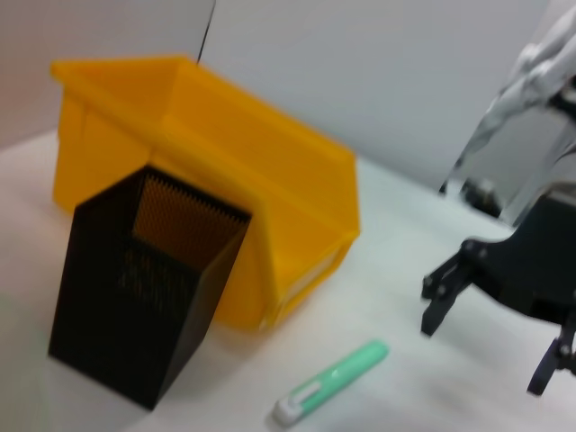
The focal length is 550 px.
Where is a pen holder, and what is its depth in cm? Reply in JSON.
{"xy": [144, 283], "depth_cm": 27.5}
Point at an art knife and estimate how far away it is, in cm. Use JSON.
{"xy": [331, 381], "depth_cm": 37.0}
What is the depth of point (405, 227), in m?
0.63
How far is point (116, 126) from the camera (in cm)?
36.6
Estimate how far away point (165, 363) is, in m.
0.29
